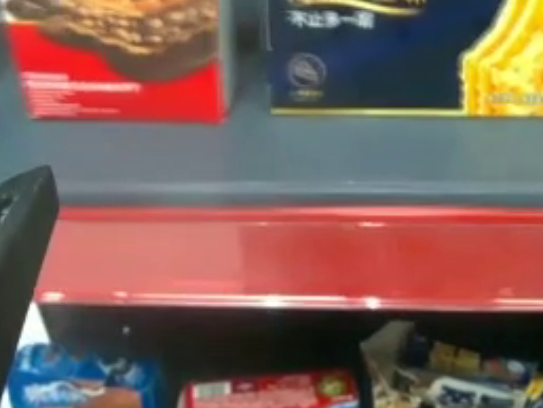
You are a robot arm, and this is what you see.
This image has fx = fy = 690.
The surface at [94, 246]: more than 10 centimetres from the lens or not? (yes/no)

yes

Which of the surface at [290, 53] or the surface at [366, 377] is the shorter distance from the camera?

surface at [290, 53]

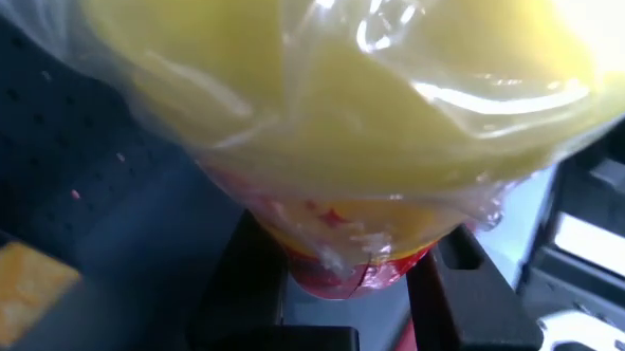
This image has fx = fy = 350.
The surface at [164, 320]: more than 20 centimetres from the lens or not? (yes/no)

yes

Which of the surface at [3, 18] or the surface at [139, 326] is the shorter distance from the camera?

surface at [3, 18]

